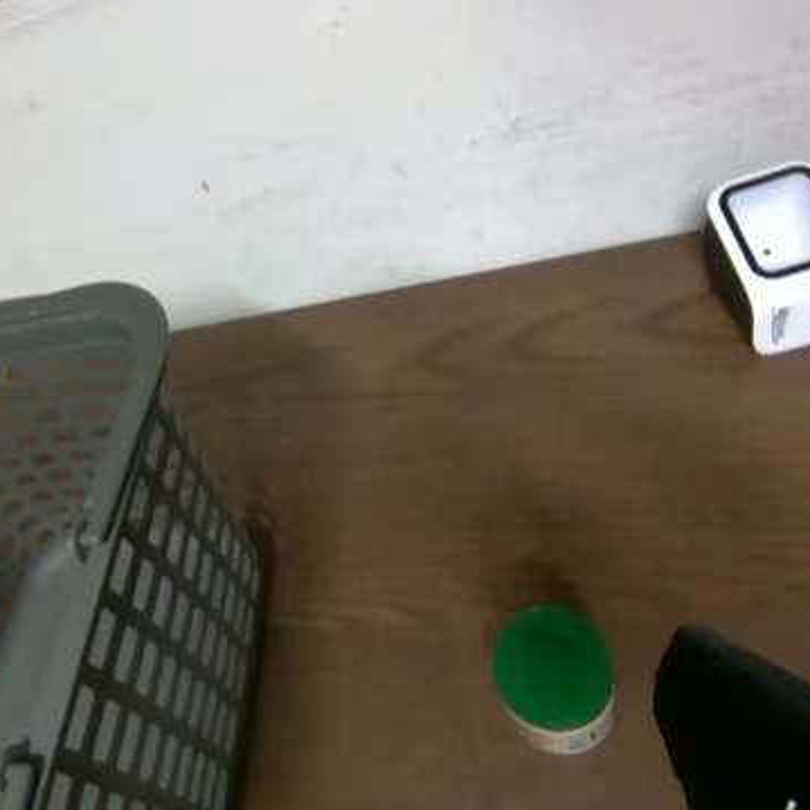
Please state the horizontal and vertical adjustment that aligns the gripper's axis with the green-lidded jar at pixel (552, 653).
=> 14.2 cm to the right; 23.8 cm down
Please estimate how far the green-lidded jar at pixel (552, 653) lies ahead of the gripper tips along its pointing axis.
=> Approximately 24.1 cm
